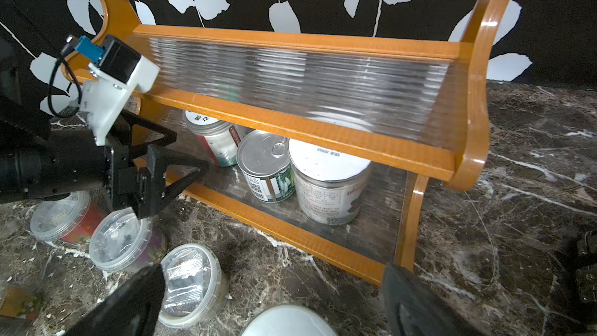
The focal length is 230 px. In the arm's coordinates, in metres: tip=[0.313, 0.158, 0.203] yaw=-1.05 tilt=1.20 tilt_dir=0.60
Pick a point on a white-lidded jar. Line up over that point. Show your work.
White-lidded jar: pixel (195, 299)
Where the gripper would land: (294, 313)
Offset right in the image: about -0.098 m
Offset up in the image: about 0.017 m
Image right, in the arm's axes = (cos(yaw), sin(yaw)) = (cos(-1.05), sin(-1.05)) = (0.498, -0.867)
Image up, in the arm's axes = (-sin(yaw), cos(yaw)) = (0.867, 0.498)
Move = offset right * image right + offset up * image up = -0.098 * (0.498, -0.867) + 0.017 * (0.867, 0.498) = (-0.034, 0.093) m
Target = tip + move = (0.313, 0.158) + (-0.034, 0.093) = (0.279, 0.251) m
Distance to move = sqrt((-0.034)^2 + 0.093^2) = 0.099 m
Lined up before moving (within 0.02 m)? 0.099 >= 0.02, so no
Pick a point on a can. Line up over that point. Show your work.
Can: pixel (262, 152)
Where the gripper would land: (294, 313)
Offset right in the image: about -0.031 m
Offset up in the image: about 0.159 m
Image right, in the arm's axes = (cos(yaw), sin(yaw)) = (cos(-1.05), sin(-1.05)) = (0.498, -0.867)
Image up, in the arm's axes = (-sin(yaw), cos(yaw)) = (0.867, 0.498)
Move = offset right * image right + offset up * image up = -0.031 * (0.498, -0.867) + 0.159 * (0.867, 0.498) = (0.122, 0.106) m
Target = tip + move = (0.313, 0.158) + (0.122, 0.106) = (0.435, 0.264) m
Distance to move = sqrt(0.122^2 + 0.106^2) = 0.162 m
Lined up before moving (within 0.02 m)? 0.162 >= 0.02, so no
